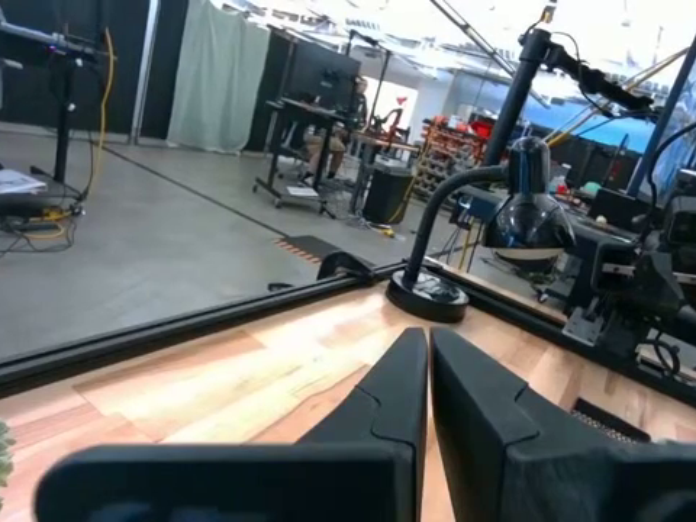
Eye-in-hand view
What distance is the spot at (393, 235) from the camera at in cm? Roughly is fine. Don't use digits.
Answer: Four hundred centimetres.
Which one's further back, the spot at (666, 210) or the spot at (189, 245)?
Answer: The spot at (189, 245).
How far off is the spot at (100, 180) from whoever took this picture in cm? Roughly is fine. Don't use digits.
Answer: Three hundred seventy-one centimetres.
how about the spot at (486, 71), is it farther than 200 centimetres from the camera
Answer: Yep.
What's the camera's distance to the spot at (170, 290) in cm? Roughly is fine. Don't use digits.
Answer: Two hundred thirty-eight centimetres.
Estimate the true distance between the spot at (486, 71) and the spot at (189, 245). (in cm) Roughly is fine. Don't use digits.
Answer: Three hundred thirty-five centimetres.
